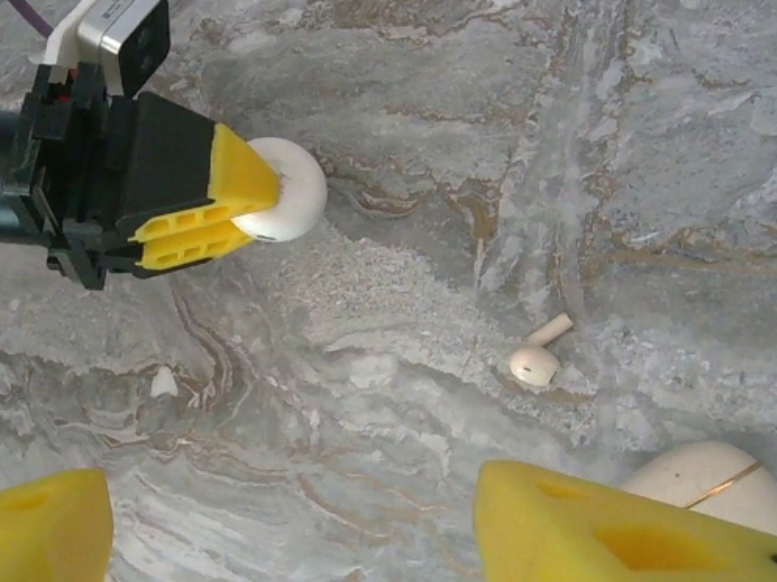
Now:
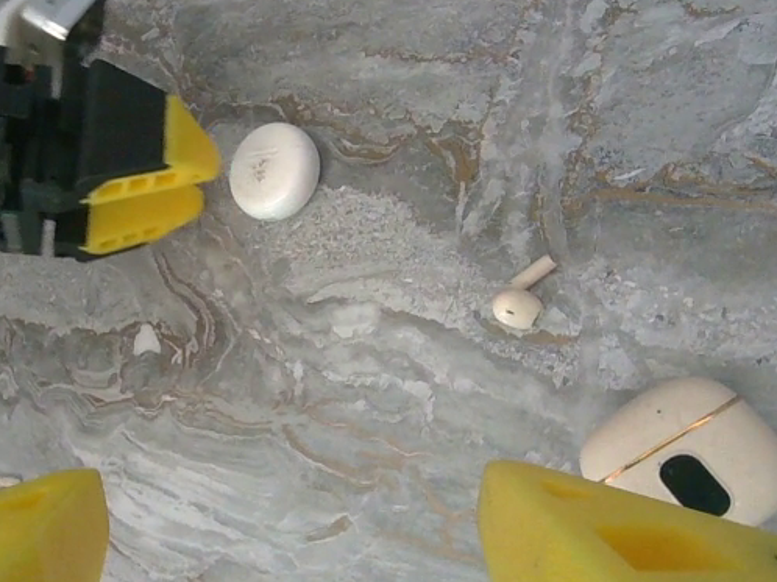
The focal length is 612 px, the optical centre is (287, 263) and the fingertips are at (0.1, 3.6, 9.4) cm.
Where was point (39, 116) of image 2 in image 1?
[85, 153]
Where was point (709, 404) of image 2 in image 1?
[728, 470]
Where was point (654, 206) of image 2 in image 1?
[670, 269]
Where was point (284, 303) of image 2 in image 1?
[302, 351]
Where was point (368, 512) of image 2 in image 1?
[382, 566]
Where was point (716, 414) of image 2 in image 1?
[736, 480]
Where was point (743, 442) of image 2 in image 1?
[762, 509]
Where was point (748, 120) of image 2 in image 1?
[761, 189]
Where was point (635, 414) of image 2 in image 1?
[654, 476]
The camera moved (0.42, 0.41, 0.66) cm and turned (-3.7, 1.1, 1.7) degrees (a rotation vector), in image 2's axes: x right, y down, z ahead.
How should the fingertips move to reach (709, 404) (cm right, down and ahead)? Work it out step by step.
In image 1: (728, 470)
Lens distortion: small
Without the rotation = (728, 470) rotated by (3.7, -1.1, -1.7) degrees = (708, 412)
Shift in y = 412 - 404 = 8 px, too small to triangulate
Estimated depth ≈ 18.3 cm
Right of the camera ≈ 12.8 cm
Down from the camera ≈ 4.3 cm
From the fingertips = (right, down, depth) - fingertips = (12.8, 4.3, 18.3) - (0.1, 3.6, 9.4) = (12.7, 0.7, 8.9) cm
Between the fingers? no
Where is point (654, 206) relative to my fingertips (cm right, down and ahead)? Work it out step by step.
In image 1: (670, 269)
Lens distortion: small
Without the rotation = (670, 269) rotated by (3.7, -1.1, -1.7) degrees = (654, 219)
Shift in y = 219 - 206 = 13 px
Pixels from centre = 219 - 263 = -44 px
Depth = (focal length * move down - pixels from centre * move ahead) / shift = (612 * 0.41 - (-44) * 0.66) / 13 = (250.92 - (-29.04)) / 13 = 279.96 / 13 = 21.5 cm
Right of the camera ≈ 13.1 cm
Down from the camera ≈ -2.0 cm
From the fingertips = (right, down, depth) - fingertips = (13.1, -2.0, 21.5) - (0.1, 3.6, 9.4) = (13.0, -5.6, 12.1) cm
Between the fingers? no
